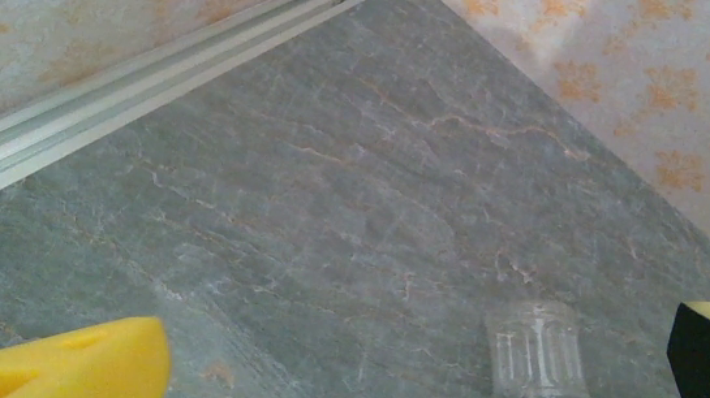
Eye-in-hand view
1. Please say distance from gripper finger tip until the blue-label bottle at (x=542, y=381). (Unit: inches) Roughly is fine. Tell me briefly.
The fingertips are 11 inches from the blue-label bottle at (x=542, y=381).
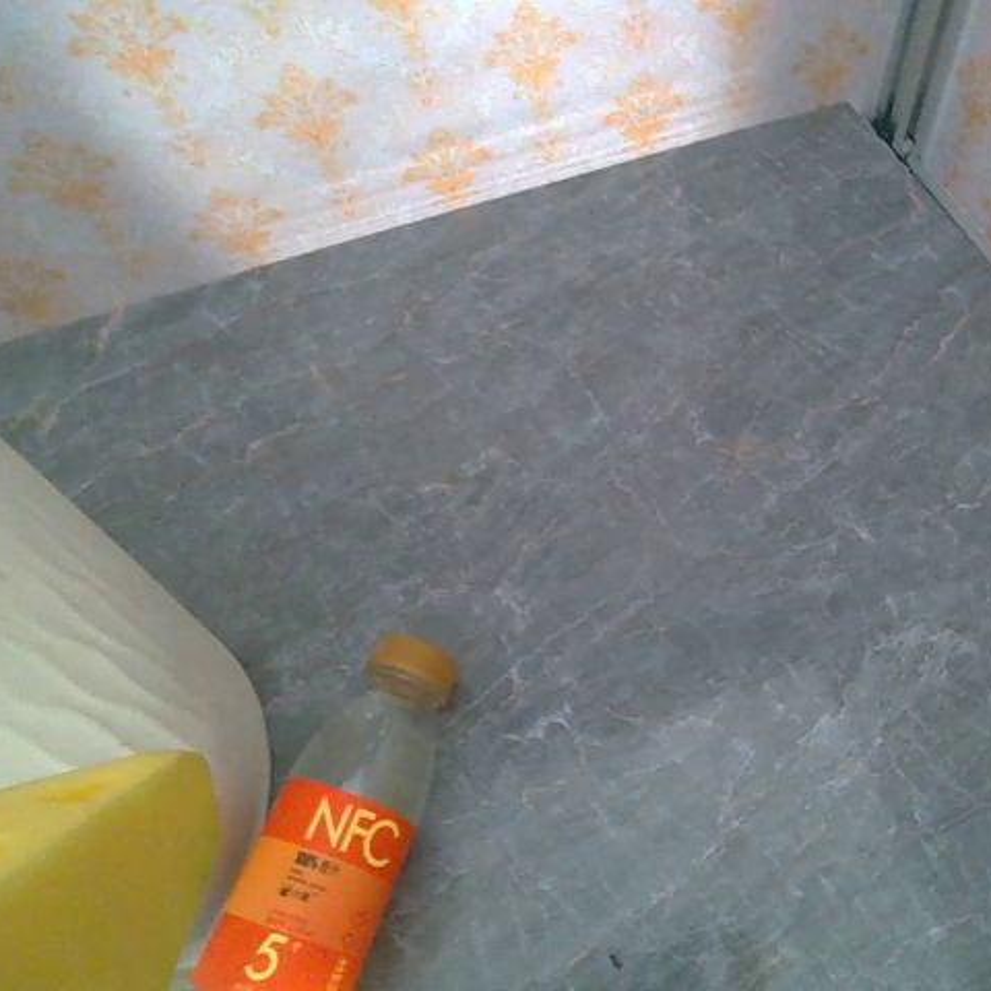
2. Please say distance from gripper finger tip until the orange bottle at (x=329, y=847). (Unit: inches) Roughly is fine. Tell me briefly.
The fingertips are 10 inches from the orange bottle at (x=329, y=847).
